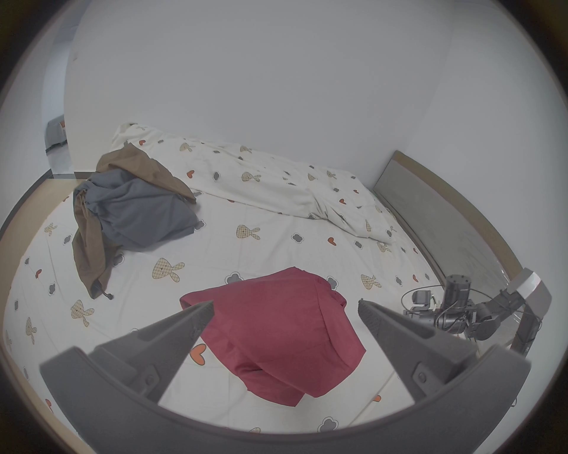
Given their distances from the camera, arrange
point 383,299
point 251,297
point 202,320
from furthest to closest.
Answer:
point 383,299 → point 251,297 → point 202,320

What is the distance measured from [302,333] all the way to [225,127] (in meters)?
1.07

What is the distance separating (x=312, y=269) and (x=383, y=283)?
293mm

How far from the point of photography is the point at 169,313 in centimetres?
25.7

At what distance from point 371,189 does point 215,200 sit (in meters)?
1.30

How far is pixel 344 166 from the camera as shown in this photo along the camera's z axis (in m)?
1.10

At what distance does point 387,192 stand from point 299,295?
1251 millimetres

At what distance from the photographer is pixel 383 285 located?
485 mm

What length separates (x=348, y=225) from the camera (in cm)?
64.4

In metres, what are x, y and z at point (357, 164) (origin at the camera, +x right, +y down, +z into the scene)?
(0.588, -0.508, 1.104)

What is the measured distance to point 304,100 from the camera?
767 millimetres

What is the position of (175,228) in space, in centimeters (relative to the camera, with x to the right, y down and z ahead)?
(-30.8, 0.3, 38.1)

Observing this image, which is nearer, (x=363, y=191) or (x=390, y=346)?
(x=390, y=346)

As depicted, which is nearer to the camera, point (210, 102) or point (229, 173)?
point (229, 173)

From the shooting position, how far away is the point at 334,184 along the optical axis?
3.072ft

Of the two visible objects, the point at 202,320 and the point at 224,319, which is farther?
the point at 224,319

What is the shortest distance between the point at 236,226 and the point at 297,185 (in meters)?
0.32

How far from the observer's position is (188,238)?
1.352 feet

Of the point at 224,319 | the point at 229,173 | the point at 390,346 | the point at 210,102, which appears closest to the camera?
the point at 390,346

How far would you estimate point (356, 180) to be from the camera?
1002 millimetres

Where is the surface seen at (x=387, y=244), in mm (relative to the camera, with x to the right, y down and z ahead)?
(529, 88, 688)

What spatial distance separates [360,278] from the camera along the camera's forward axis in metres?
0.48

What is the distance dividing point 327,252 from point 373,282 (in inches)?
7.88
